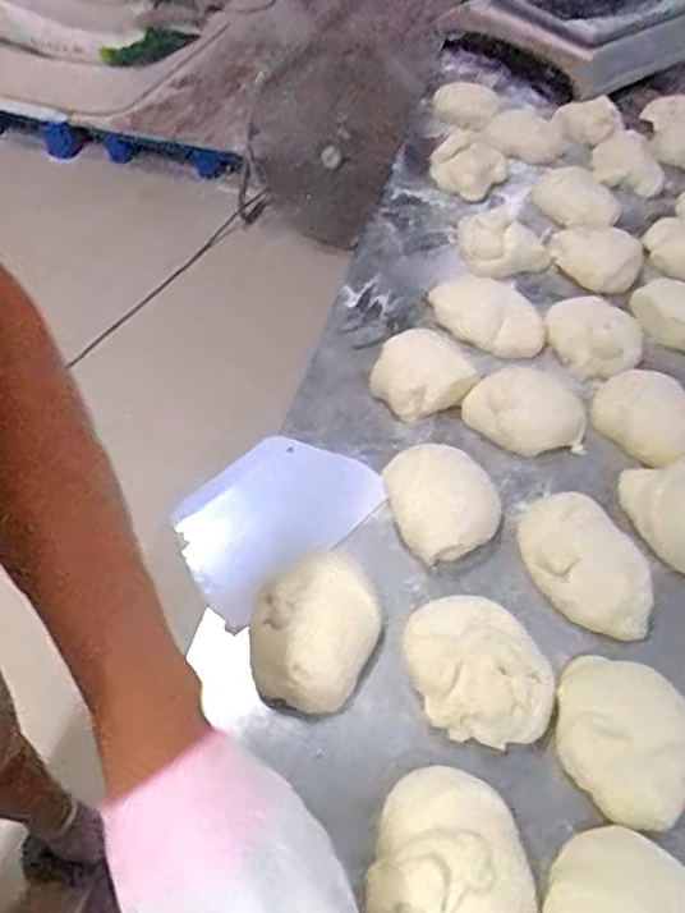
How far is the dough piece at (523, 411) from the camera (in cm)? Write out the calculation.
Edges: (460, 410), (585, 411)
Real span ~ 12.0 cm
Apparent span = sqrt((585 - 460)**2 + (411 - 410)**2) = 125 px
Focal length ~ 720 px
Depth = focal length * real span / apparent span = 720 * 12.0 / 125 = 69.1 cm
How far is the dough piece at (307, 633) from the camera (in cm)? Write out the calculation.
Edges: (322, 550), (322, 716)
Real span ~ 12.6 cm
Apparent span = 716 - 550 = 166 px
Depth = focal length * real span / apparent span = 720 * 12.6 / 166 = 54.7 cm
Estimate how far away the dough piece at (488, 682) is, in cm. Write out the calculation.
Edges: (480, 596), (480, 744)
Real span ~ 10.8 cm
Apparent span = 744 - 596 = 148 px
Depth = focal length * real span / apparent span = 720 * 10.8 / 148 = 52.5 cm
